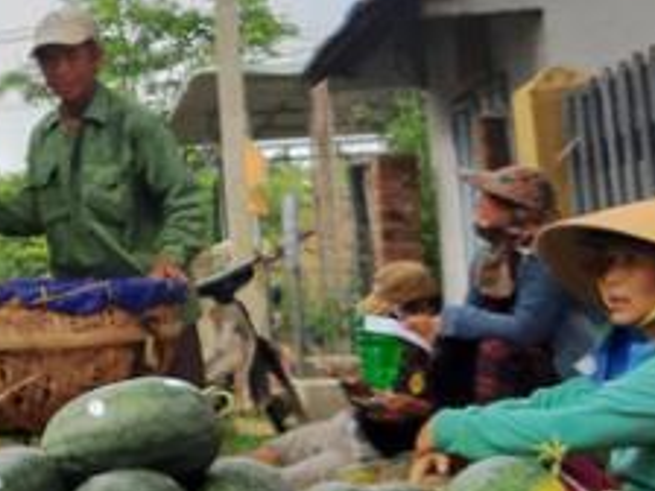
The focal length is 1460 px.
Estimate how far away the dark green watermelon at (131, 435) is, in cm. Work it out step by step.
Opposite edges: (46, 423), (224, 434)
True size ≈ 27.5 cm
Apparent size = √((224 - 46)² + (434 - 423)²) = 178 px
Distance = focal length · true size / apparent size = 1460 · 27.5 / 178 = 225.6 cm
